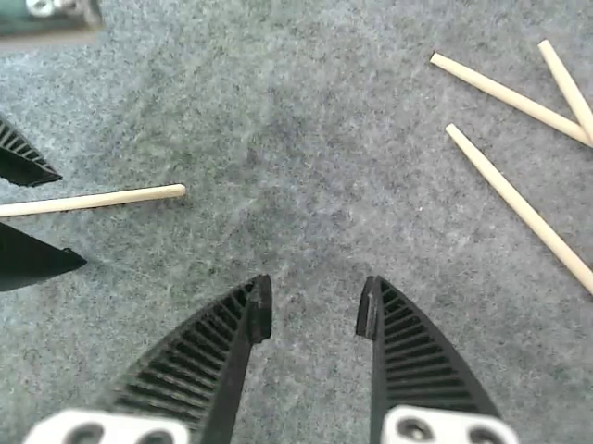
Would the spot at column 440, row 368 be farther from the viewpoint than the spot at column 359, row 67? Write 1 for yes and 0 for no.
0
What's the range from the camera to the spot at column 426, row 256?
Approx. 7.1 inches.
Camera-to-spot at column 252, row 225 range?
Approx. 7.5 inches.
I want to know how far the spot at column 576, row 18 is from the camera.
Approx. 7.7 inches.
Determine whether the spot at column 313, row 272 is located at a distance greater than 3 inches from the camera. Write 1 for yes and 0 for no.
1
Depth reading at the spot at column 503, row 88?
Approx. 7.4 inches.
Report the point-to-point distance between the spot at column 426, row 256 and the spot at column 313, row 272.
Approx. 1.9 inches.
